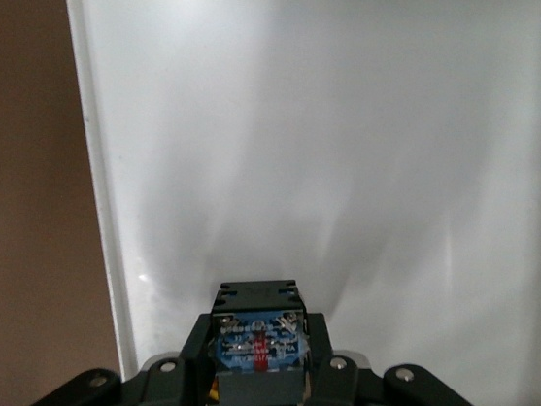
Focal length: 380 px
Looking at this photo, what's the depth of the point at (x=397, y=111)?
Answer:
159 mm.
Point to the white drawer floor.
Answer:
(x=341, y=136)
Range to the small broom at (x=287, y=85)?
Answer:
Not in view.
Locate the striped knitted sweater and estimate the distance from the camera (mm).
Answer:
Striped knitted sweater not found.
